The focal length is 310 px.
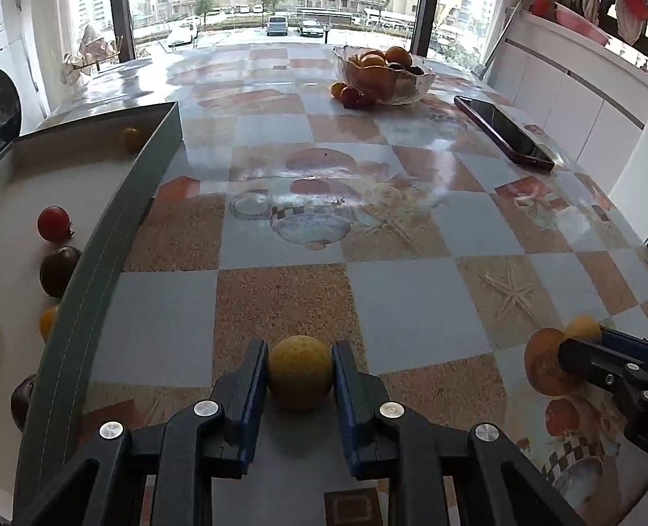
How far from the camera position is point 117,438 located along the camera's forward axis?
0.056 meters

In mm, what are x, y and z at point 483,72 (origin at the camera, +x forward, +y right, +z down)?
(1393, 933, -1085)

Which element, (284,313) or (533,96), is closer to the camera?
(284,313)

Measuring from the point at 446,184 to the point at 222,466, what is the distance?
0.746 ft

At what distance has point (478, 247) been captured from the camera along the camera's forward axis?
18.1 cm

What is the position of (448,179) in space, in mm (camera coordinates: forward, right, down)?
(228, 98, -66)

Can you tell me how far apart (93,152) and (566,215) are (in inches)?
17.12

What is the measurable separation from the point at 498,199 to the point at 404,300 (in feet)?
0.466

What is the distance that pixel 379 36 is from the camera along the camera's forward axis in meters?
2.165

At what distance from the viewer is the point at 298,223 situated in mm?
177

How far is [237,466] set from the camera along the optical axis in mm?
63

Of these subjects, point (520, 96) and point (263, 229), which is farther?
point (520, 96)

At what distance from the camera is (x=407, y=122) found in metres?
0.294

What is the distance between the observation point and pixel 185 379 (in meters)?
0.112

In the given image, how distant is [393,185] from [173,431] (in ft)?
0.642

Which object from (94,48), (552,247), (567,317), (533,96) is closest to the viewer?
(567,317)

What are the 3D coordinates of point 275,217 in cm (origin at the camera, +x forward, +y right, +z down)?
(17.9, -2.8, -2.6)

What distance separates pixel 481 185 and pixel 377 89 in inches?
6.15

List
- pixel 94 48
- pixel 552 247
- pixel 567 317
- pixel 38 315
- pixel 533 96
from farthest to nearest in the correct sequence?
pixel 533 96, pixel 94 48, pixel 552 247, pixel 567 317, pixel 38 315

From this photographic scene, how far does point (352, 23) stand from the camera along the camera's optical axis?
217.8 cm

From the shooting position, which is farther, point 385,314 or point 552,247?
point 552,247

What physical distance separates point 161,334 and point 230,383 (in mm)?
54

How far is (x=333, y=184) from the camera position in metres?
0.205
